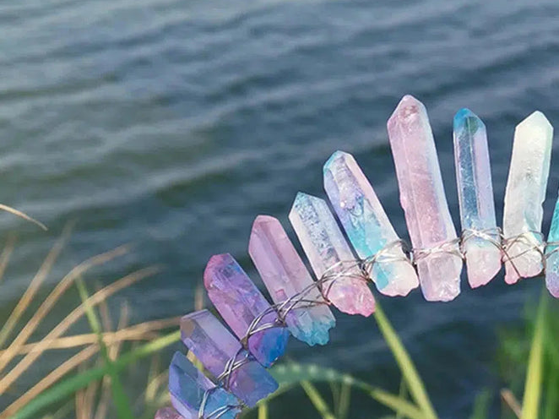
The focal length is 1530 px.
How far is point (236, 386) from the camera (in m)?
0.404
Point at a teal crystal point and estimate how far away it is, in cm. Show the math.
Location: (475, 198)
Edges: (466, 110), (485, 283)
Span in the image = √((485 - 466)² + (283 - 110)²) = 174 px
True span ≈ 4.5 cm
Distance from the camera = focal length · true span / span in the image = 1530 · 4.5 / 174 = 39.6 cm
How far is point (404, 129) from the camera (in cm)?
37.6
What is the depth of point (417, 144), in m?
0.379
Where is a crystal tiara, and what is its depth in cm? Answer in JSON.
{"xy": [436, 264], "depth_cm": 39.9}
